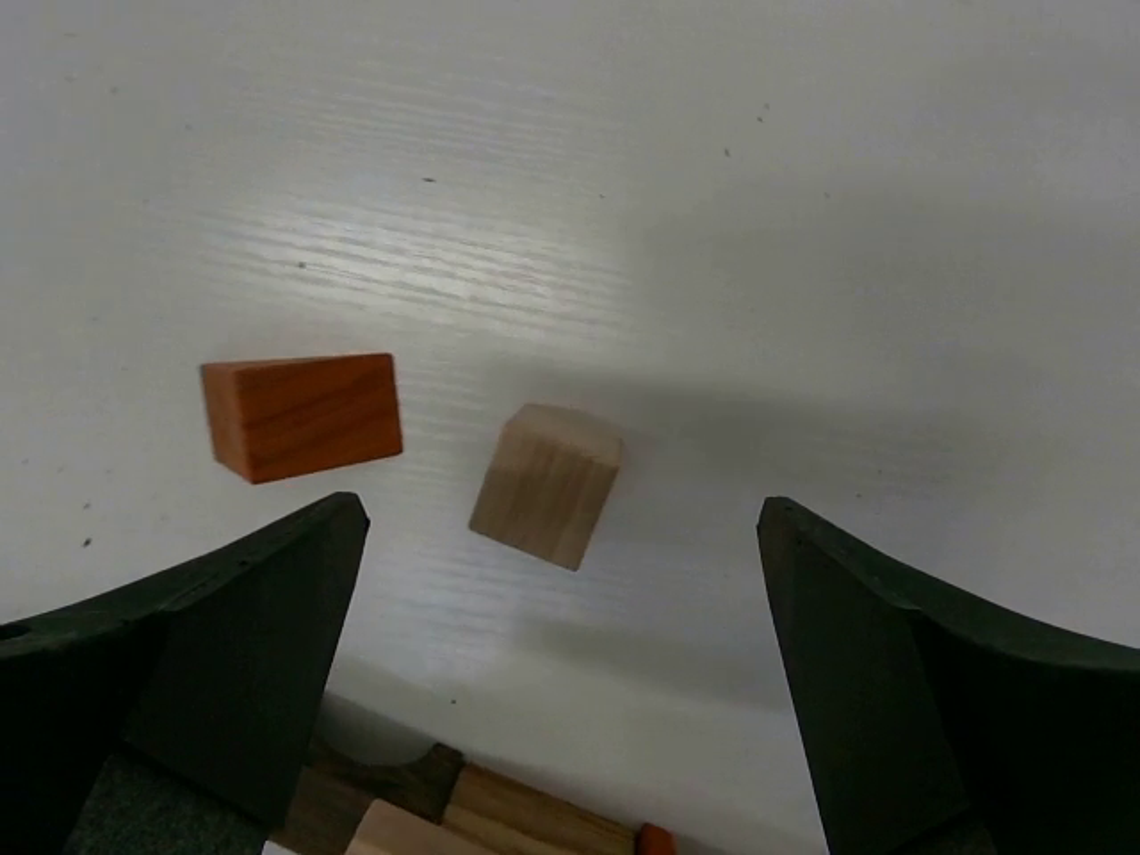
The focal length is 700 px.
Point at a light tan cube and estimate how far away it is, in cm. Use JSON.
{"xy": [556, 464], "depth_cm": 16.8}
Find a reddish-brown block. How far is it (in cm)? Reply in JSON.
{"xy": [287, 417], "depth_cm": 18.0}
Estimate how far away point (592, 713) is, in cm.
21.2
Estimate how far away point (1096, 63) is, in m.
0.166
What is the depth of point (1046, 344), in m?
0.179
